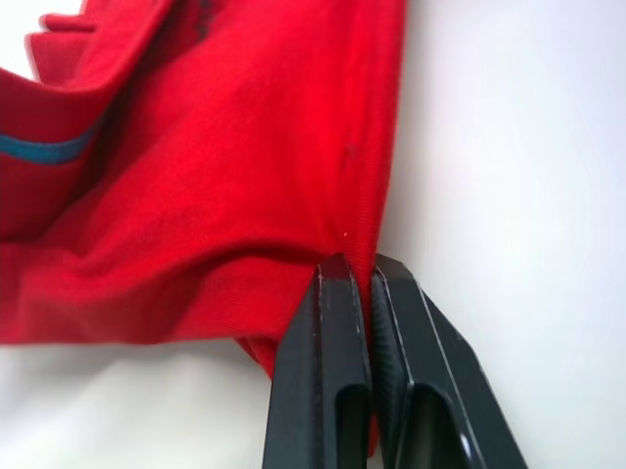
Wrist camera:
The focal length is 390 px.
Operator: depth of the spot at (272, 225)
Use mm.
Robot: About 99 mm.
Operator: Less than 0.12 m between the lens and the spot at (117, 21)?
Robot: nope
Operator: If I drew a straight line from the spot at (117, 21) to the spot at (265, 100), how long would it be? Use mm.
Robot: I'd say 91 mm.
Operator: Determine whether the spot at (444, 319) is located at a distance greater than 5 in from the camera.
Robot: nope
